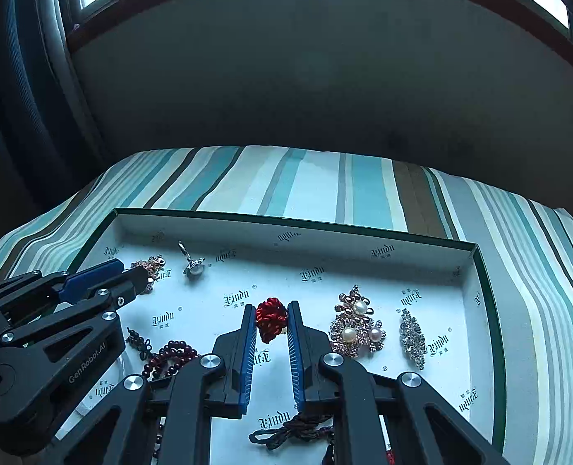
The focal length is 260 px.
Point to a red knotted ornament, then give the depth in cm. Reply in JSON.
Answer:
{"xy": [271, 318], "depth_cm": 11.2}

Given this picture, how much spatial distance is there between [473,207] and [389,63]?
1.134 feet

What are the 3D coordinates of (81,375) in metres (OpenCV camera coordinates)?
(-0.071, 0.048, 0.055)

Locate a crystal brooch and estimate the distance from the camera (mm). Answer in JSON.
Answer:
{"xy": [413, 338], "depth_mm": 138}

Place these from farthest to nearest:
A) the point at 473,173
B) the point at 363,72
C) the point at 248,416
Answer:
the point at 473,173, the point at 363,72, the point at 248,416

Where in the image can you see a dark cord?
(290, 431)

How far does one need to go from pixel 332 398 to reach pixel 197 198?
0.257 metres

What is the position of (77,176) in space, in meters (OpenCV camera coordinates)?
(-0.653, -0.193, 0.586)

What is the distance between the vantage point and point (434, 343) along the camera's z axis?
0.141 metres

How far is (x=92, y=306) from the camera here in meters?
0.090

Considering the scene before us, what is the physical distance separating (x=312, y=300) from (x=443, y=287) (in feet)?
0.354

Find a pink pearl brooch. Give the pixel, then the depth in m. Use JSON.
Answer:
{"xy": [356, 328], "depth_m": 0.140}

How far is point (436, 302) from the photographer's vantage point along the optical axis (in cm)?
16.2

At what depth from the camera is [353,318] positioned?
145mm

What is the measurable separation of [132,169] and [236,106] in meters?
0.298

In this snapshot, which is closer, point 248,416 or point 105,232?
point 248,416

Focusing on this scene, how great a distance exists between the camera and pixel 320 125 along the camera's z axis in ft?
1.798

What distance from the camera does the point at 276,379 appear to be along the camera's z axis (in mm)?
135

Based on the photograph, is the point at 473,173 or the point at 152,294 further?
the point at 473,173

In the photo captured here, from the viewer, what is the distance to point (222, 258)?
20.3 centimetres

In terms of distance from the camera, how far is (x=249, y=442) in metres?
0.107
